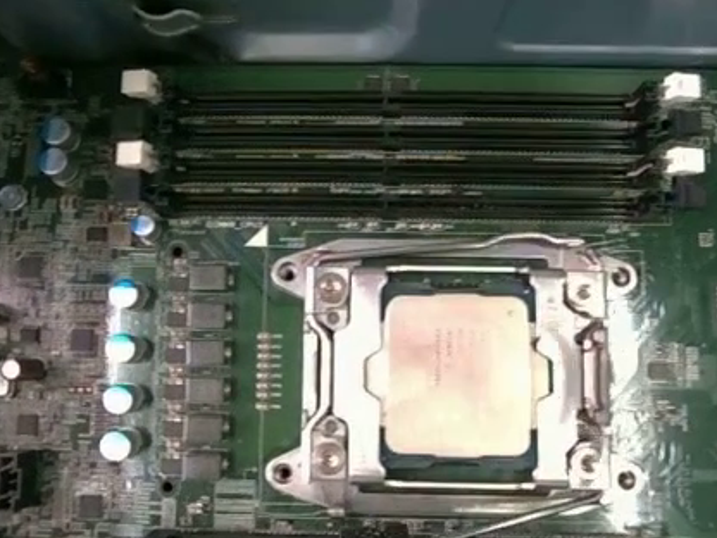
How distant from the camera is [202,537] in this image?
0.18m

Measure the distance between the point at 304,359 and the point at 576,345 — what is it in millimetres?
74

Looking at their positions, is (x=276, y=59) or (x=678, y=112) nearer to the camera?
(x=678, y=112)

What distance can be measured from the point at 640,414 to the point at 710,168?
0.07 m

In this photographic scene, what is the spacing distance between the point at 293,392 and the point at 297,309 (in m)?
0.02

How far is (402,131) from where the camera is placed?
198 millimetres

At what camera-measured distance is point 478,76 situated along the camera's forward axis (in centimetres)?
20.3

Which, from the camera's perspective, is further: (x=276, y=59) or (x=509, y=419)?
(x=276, y=59)

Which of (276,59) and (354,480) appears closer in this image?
(354,480)

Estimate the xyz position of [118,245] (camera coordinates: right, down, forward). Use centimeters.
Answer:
(-6.9, -0.7, 19.4)

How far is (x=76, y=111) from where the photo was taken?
20.2 centimetres

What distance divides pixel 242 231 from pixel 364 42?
2.56 inches

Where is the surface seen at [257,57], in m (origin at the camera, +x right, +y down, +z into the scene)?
(-0.030, -0.063, 0.206)

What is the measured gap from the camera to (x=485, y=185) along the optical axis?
199 mm

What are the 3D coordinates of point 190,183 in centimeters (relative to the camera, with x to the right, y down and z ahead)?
(-4.8, -2.5, 19.7)

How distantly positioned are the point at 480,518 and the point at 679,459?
5.8cm

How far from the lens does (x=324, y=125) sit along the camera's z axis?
0.20 meters

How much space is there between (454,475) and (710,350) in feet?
0.26

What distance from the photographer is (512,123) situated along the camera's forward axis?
0.659 ft

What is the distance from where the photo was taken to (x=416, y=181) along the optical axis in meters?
0.20

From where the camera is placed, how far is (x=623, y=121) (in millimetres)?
199
